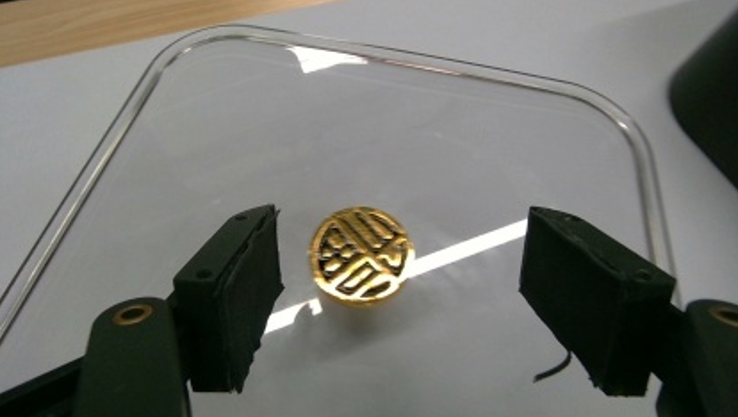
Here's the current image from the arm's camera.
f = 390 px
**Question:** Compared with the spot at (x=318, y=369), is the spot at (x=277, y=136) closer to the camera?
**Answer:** No.

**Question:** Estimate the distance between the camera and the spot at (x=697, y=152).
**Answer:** Close to 0.194 meters.

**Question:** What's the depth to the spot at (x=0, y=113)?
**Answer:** The spot at (x=0, y=113) sits about 0.188 meters away.

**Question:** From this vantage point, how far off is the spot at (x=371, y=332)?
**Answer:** Around 0.149 meters.

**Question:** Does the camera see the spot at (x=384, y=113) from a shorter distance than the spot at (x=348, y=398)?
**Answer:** No.

